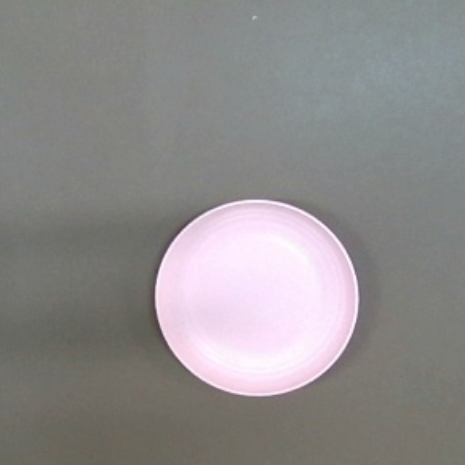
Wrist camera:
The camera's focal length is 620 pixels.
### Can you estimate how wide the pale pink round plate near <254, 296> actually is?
Close to 0.197 meters.

